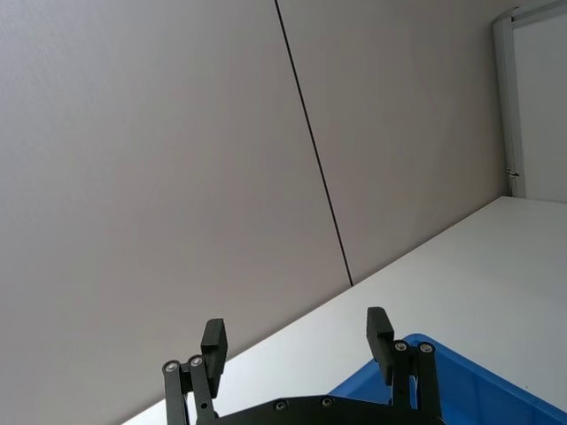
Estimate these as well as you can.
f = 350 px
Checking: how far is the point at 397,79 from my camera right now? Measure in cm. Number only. 59.7
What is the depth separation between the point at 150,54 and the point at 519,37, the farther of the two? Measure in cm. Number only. 20.8
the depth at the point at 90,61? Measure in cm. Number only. 39.6
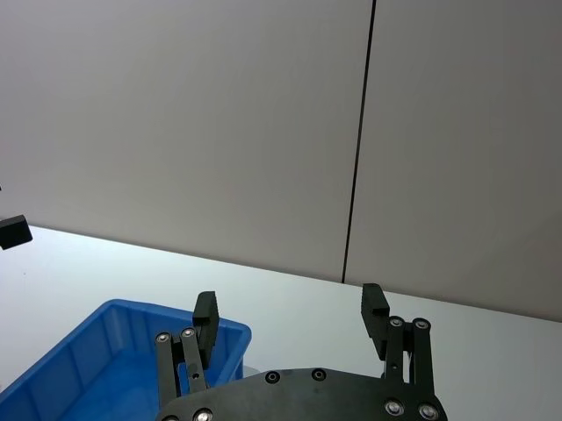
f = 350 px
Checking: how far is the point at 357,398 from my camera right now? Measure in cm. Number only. 9.7
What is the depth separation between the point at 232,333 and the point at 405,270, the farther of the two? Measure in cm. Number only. 17.7
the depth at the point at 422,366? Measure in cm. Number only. 12.4
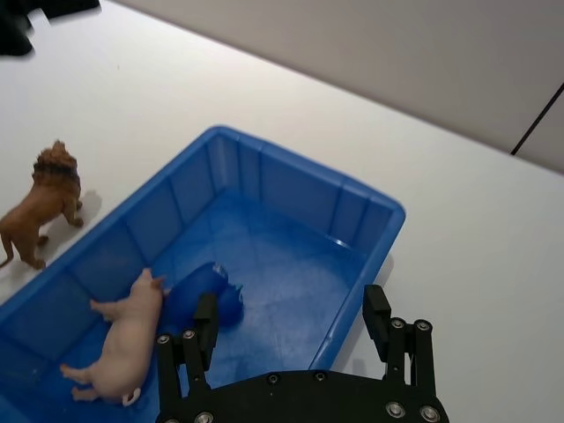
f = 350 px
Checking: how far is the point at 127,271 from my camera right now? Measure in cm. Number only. 27.7
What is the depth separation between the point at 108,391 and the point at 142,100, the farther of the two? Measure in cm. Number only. 22.6
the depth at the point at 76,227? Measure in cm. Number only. 32.9
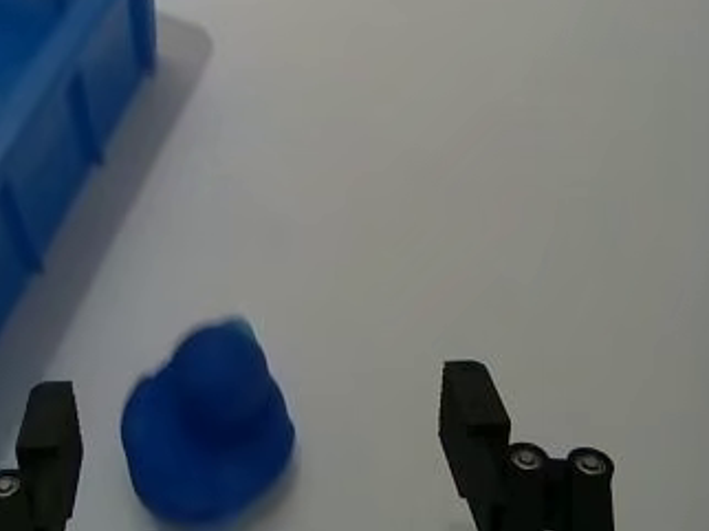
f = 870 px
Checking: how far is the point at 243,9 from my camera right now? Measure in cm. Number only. 35.6
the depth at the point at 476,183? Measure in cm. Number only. 32.4
